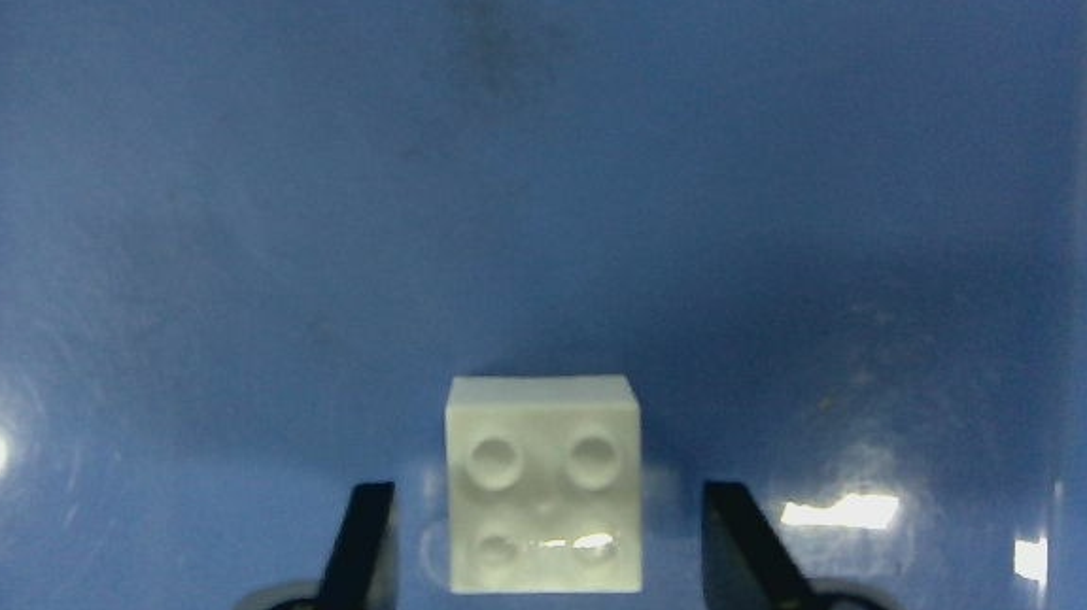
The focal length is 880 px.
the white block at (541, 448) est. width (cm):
3.2
